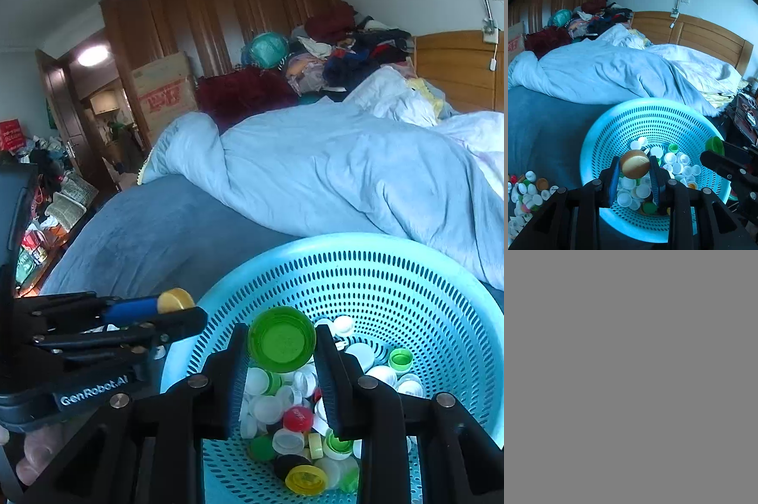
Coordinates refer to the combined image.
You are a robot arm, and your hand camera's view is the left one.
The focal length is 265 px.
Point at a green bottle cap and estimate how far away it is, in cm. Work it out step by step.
Pixel: (282, 338)
Edges: (279, 373), (284, 305)
Size in the image = √((284 − 279)² + (373 − 305)²) = 68 px
Real size ≈ 3.1 cm
Depth = focal length × real size / size in the image = 265 × 3.1 / 68 = 12.1 cm
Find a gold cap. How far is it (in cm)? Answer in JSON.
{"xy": [174, 300], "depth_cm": 16.8}
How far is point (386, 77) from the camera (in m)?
1.008
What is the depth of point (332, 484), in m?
0.189
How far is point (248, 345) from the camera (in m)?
0.112
